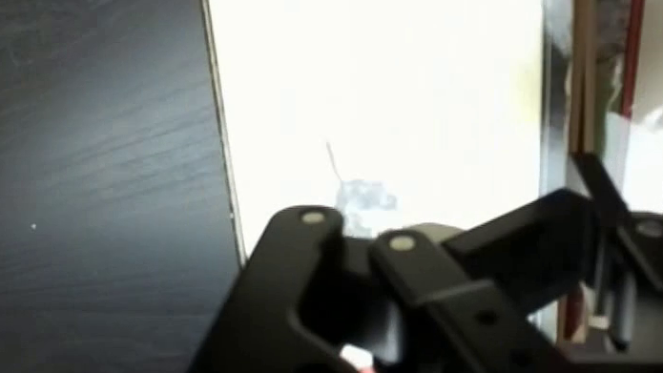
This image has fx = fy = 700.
- Taking depth into account, what's the distance between the top book at x=384, y=31 and point x=268, y=56?
A) 2.1 centimeters
B) 3.9 centimeters
- B
- How far from the camera would you say the top book at x=384, y=31 is?
A) 8.8 centimeters
B) 4.2 centimeters
C) 18.3 centimeters
D) 38.1 centimeters
- C
- Point x=29, y=105 is how far from the camera?
A) 31.2 centimeters
B) 4.8 centimeters
C) 8.9 centimeters
D) 16.7 centimeters
- A
- Estimate the distance between the camera and point x=9, y=335.
A) 39.2 centimeters
B) 20.5 centimeters
C) 10.7 centimeters
D) 5.6 centimeters
- A
